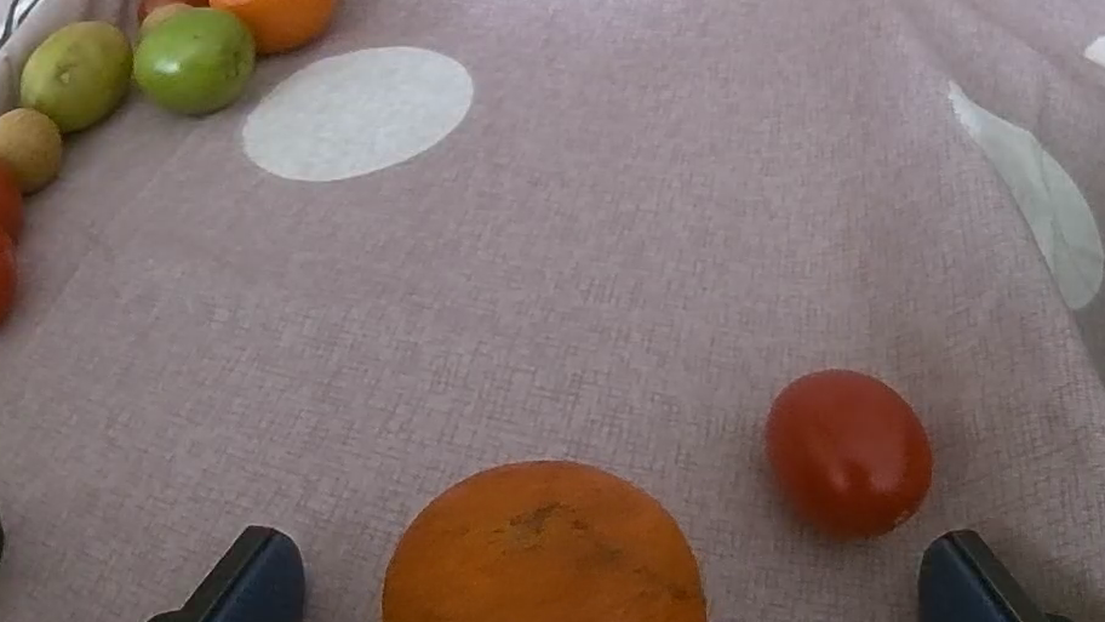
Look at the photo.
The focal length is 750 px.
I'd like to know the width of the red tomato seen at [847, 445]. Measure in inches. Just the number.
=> 0.9
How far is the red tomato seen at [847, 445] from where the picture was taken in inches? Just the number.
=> 4.3
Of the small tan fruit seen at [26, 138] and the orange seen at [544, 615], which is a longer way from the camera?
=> small tan fruit
